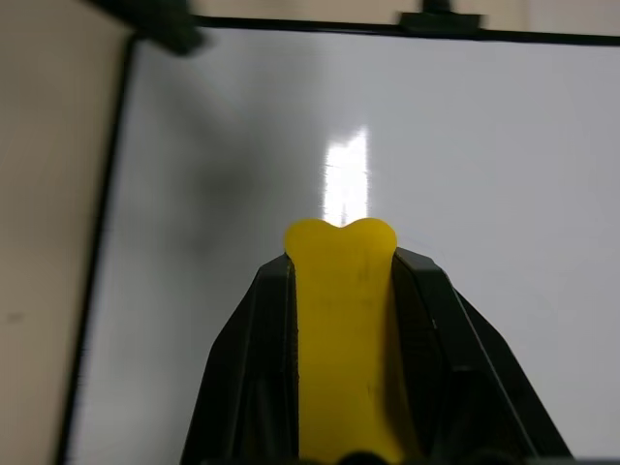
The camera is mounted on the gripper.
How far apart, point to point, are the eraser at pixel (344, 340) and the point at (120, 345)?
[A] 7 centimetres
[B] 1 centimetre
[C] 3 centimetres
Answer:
[A]
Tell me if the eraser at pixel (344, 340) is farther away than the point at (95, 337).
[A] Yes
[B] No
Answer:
[B]
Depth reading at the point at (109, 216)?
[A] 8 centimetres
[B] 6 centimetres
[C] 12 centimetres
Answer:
[C]
